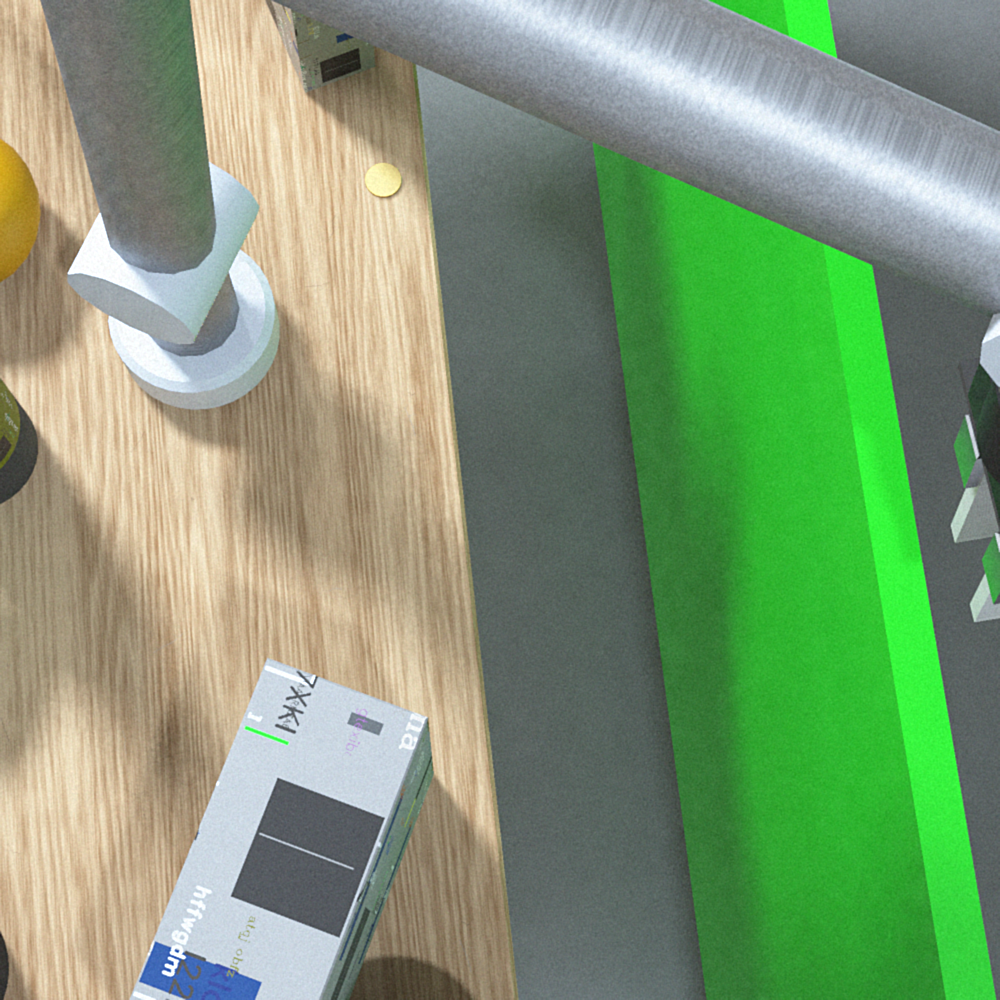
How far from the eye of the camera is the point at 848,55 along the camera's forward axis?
1689mm

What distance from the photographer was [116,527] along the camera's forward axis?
902 mm

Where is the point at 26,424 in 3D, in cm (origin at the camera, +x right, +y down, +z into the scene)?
(-22.2, -3.5, 88.8)

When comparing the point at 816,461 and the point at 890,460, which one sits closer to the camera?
the point at 890,460

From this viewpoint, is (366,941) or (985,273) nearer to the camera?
(985,273)

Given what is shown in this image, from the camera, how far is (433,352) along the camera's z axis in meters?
0.93

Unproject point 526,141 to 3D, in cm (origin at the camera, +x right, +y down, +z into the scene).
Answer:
(2.3, -31.5, 166.1)

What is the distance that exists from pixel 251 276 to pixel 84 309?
0.09 meters

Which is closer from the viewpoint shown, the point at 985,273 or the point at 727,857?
the point at 985,273

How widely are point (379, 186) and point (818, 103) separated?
1.579 feet

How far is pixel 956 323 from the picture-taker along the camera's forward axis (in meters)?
1.63

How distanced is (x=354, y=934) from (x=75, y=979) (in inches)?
7.77

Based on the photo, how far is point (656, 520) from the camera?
1.49 meters

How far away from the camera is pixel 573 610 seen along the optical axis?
5.114 feet

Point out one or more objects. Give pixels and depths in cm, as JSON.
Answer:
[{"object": "coin", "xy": [383, 180], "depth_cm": 94.7}]

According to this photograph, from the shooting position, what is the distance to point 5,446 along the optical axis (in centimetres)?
85.6

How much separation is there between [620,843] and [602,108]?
1.09 m

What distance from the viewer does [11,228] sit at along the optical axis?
880 mm
